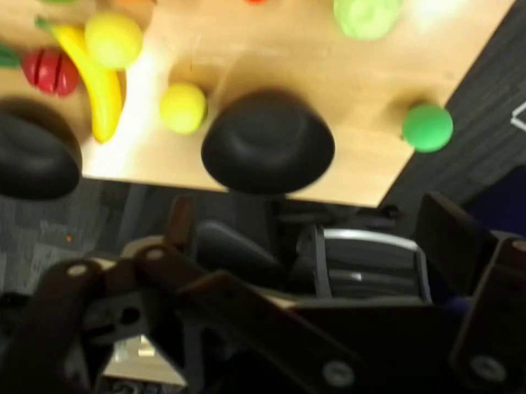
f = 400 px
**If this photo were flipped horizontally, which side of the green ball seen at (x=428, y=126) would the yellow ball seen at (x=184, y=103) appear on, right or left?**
right

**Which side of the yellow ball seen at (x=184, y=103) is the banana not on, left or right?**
right

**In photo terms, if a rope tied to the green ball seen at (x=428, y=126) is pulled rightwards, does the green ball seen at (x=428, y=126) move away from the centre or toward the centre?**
away from the centre

